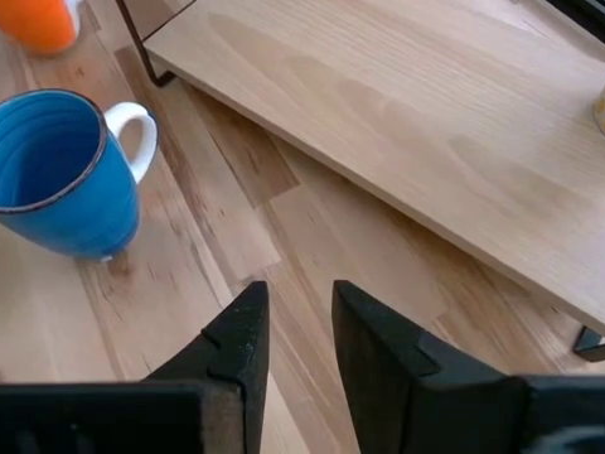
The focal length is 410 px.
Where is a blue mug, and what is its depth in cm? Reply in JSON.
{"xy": [46, 174], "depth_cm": 28.8}
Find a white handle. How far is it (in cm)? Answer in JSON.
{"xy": [126, 112], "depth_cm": 26.9}
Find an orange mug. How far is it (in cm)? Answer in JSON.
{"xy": [39, 23], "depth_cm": 37.8}
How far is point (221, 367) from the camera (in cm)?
6.2
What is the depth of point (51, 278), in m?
0.308
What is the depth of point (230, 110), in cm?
36.9
